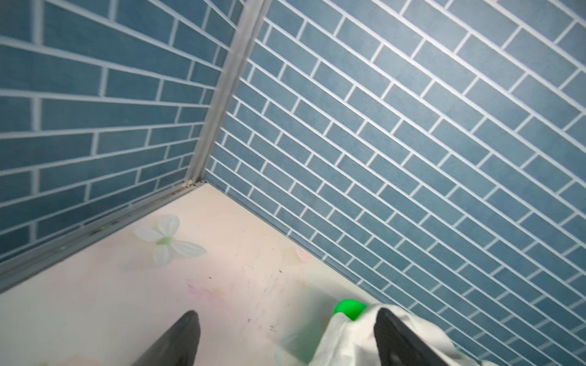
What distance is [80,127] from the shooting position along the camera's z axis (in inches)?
10.37

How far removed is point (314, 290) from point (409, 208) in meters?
0.297

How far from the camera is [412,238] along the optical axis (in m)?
0.528

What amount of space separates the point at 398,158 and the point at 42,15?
0.562m

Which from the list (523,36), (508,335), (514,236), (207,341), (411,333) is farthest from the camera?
(508,335)

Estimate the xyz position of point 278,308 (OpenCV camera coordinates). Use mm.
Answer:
(-11, 186, 376)

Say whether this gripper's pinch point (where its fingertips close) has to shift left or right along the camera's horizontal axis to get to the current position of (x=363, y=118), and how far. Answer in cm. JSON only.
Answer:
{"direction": "right", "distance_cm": 17.7}

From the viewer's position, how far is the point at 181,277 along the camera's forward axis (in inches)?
12.76

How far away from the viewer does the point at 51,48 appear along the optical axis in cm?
20.1

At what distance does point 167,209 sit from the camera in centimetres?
41.8

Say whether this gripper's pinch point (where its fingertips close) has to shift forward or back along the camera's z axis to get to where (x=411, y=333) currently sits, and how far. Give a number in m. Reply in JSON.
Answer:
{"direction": "back", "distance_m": 0.020}

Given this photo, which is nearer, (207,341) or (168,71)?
(207,341)

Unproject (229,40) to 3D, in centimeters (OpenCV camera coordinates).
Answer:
(-11.7, -31.6, 43.4)

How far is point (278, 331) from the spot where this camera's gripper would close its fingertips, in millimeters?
293

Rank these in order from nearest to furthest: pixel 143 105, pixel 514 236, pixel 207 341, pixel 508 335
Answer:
pixel 207 341
pixel 143 105
pixel 514 236
pixel 508 335

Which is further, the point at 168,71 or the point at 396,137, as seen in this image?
the point at 396,137

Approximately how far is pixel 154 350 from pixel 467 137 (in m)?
0.584

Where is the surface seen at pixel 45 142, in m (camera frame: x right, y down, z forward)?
(-0.277, -0.063, 0.237)

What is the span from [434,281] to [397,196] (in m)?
0.255

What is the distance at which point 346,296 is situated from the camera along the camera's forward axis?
0.501 metres

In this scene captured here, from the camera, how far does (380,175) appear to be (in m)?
0.492

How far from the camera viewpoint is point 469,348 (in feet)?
1.959

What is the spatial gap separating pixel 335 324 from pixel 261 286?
0.161 metres

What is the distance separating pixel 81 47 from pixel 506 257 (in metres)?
0.848

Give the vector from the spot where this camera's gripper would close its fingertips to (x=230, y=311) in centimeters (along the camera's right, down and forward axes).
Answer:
(-8.5, 11.5, 23.1)

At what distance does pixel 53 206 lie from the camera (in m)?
0.286

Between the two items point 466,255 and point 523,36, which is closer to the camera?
point 523,36
